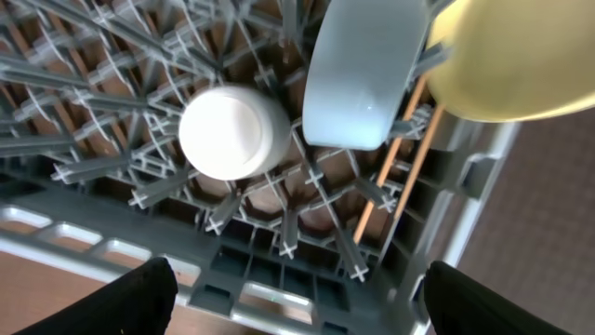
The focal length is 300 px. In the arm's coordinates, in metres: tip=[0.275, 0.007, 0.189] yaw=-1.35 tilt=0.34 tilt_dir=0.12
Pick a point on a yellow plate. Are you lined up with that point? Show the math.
Yellow plate: pixel (515, 75)
Spot straight below the gripper: (291, 178)
Gap right in the image ~ 0.139 m
Gap up in the image ~ 0.081 m
Image right, in the arm's axes = (cos(yaw), sin(yaw)) = (cos(-1.35), sin(-1.35)) = (0.219, -0.976)
Image up, in the arm's axes = (-sin(yaw), cos(yaw)) = (0.976, 0.219)
Move = gap right * image right + gap up * image up = 0.139 * (0.219, -0.976) + 0.081 * (0.976, 0.219) = (0.109, -0.118) m
New position = tip + move = (0.275, 0.007) + (0.109, -0.118) = (0.384, -0.111) m
Length of the move = sqrt(0.109**2 + (-0.118)**2) = 0.161 m
Lined up (within 0.02 m)? 0.161 >= 0.02, so no
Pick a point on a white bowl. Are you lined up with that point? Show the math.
White bowl: pixel (234, 122)
Spot straight below the gripper: (291, 178)
Gap right in the image ~ -0.035 m
Gap up in the image ~ 0.050 m
Image right, in the arm's axes = (cos(yaw), sin(yaw)) = (cos(-1.35), sin(-1.35)) = (0.219, -0.976)
Image up, in the arm's axes = (-sin(yaw), cos(yaw)) = (0.976, 0.219)
Move = gap right * image right + gap up * image up = -0.035 * (0.219, -0.976) + 0.050 * (0.976, 0.219) = (0.041, 0.045) m
New position = tip + move = (0.275, 0.007) + (0.041, 0.045) = (0.316, 0.052) m
Length of the move = sqrt(0.041**2 + 0.045**2) = 0.061 m
Lined up (within 0.02 m)? 0.061 >= 0.02, so no
